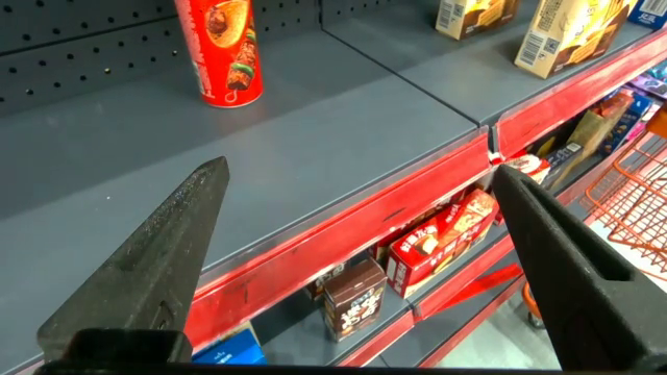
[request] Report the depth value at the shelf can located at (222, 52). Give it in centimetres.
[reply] The camera is 30.6 cm from the shelf can located at (222, 52).
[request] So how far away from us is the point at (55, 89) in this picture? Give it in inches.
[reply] Around 14.1 in.
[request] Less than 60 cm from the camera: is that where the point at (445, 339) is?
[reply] No.
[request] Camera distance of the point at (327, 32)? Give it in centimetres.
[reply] The depth is 47.4 cm.
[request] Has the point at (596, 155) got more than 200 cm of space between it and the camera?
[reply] No.
